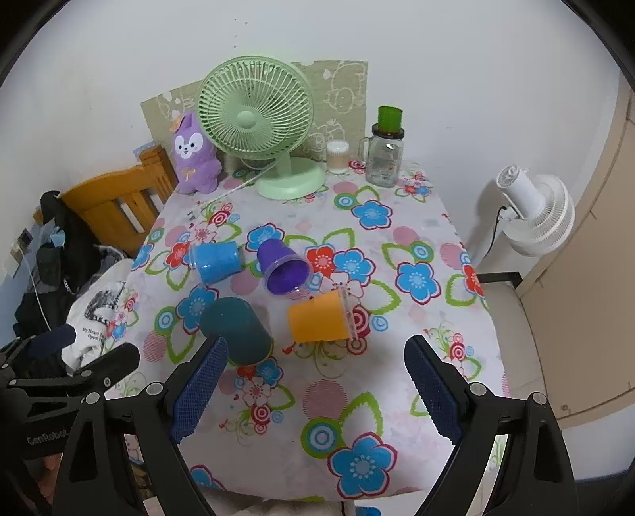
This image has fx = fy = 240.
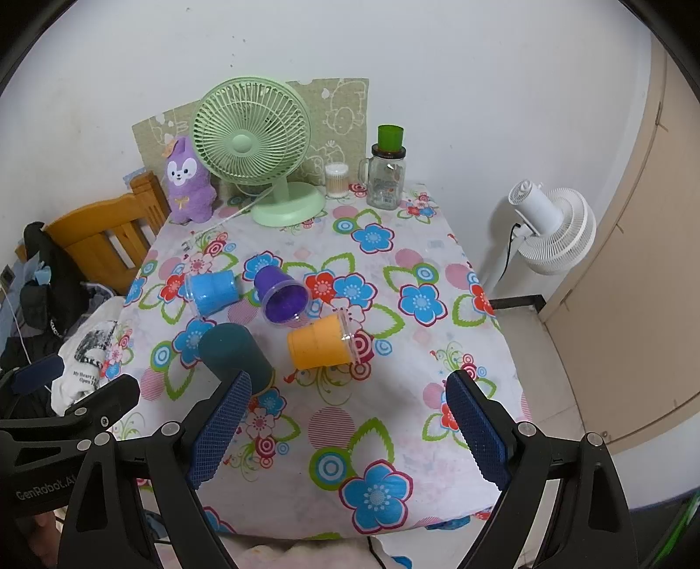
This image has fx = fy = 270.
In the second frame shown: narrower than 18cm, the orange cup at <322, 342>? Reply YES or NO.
YES
